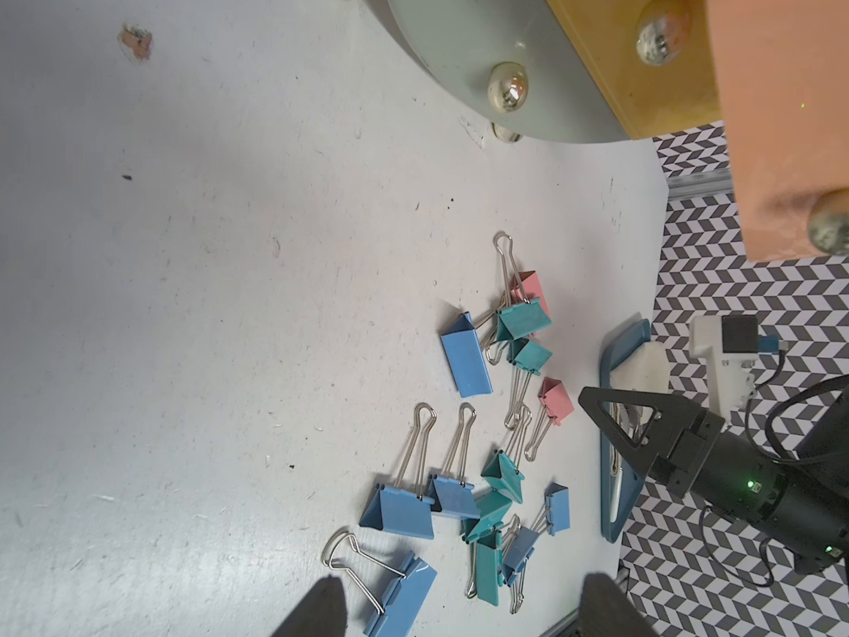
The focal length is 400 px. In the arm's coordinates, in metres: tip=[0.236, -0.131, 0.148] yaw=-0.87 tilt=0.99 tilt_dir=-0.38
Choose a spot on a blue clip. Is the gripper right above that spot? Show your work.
Blue clip: at (396, 512)
Spot straight below the gripper: (201, 467)
Error right in the image: about 0.107 m
Error up in the image: about -0.053 m
Image right, in the arm's axes = (cos(yaw), sin(yaw)) = (cos(-0.87), sin(-0.87)) = (0.645, -0.764)
Image up, in the arm's axes = (-sin(yaw), cos(yaw)) = (0.764, 0.645)
Move = error right * image right + error up * image up = 0.107 * (0.645, -0.764) + (-0.053) * (0.764, 0.645) = (0.029, -0.116) m
Target = tip + move = (0.236, -0.131) + (0.029, -0.116) = (0.265, -0.247) m
Length of the move = sqrt(0.029^2 + (-0.116)^2) = 0.120 m
Lined up (within 0.02 m)? 0.120 >= 0.02, so no
